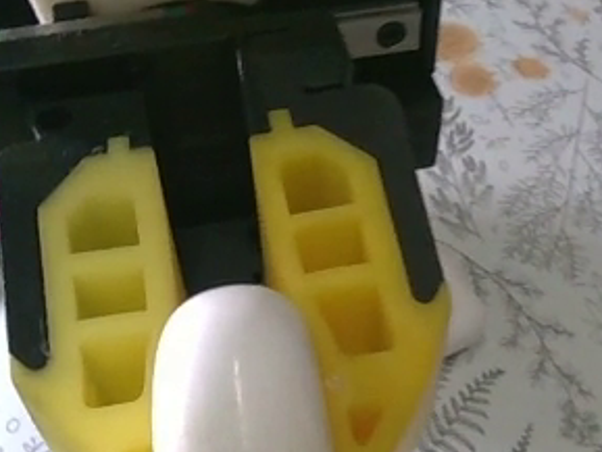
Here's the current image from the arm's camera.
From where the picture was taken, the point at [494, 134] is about 47 centimetres away.
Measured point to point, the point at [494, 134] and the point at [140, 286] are 37 centimetres apart.
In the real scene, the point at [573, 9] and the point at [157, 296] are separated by 49 centimetres, point to point.
